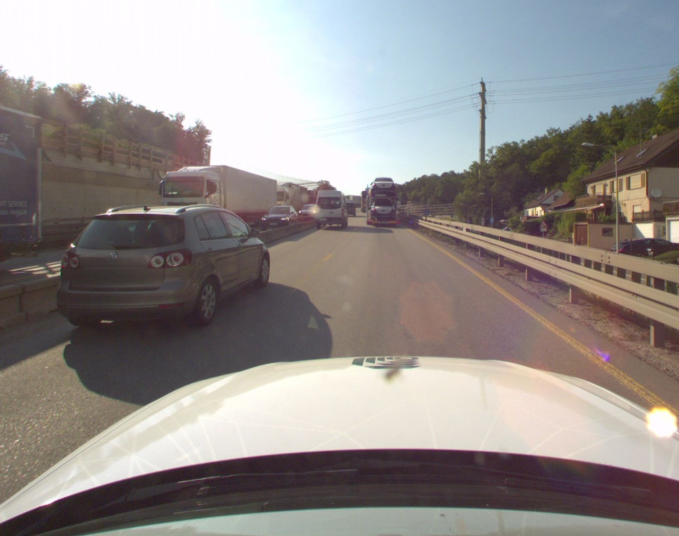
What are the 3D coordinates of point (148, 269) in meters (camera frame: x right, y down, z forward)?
(-1.99, -0.02, 4.59)

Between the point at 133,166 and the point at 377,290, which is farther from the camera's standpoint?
the point at 133,166

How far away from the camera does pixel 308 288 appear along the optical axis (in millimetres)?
7743

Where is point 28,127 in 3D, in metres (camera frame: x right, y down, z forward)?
(-7.69, -3.50, 10.53)

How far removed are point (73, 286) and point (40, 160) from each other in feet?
29.6

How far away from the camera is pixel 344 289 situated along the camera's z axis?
25.2 ft

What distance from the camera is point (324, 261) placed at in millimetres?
11395

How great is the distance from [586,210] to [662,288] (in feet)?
131

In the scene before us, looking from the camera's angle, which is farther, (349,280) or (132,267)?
(349,280)

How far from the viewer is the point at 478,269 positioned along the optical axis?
30.6 feet

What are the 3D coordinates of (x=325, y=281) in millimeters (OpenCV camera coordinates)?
(-234, 246, 8461)

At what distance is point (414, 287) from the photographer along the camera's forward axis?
24.6 ft

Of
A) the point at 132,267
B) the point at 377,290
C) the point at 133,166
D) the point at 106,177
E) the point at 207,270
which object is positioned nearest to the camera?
the point at 132,267

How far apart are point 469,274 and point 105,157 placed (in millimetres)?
23445

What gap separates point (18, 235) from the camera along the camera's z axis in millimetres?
10854

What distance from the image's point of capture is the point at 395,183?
2933 cm

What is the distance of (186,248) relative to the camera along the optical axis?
5.09 metres

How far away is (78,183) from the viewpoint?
78.4 ft

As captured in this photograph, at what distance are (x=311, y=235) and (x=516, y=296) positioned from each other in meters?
16.5

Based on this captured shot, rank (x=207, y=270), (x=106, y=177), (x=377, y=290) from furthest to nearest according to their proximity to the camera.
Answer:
(x=106, y=177), (x=377, y=290), (x=207, y=270)

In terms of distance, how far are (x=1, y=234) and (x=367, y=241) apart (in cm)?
1164

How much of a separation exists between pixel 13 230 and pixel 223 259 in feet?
25.5

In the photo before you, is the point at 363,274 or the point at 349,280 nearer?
the point at 349,280
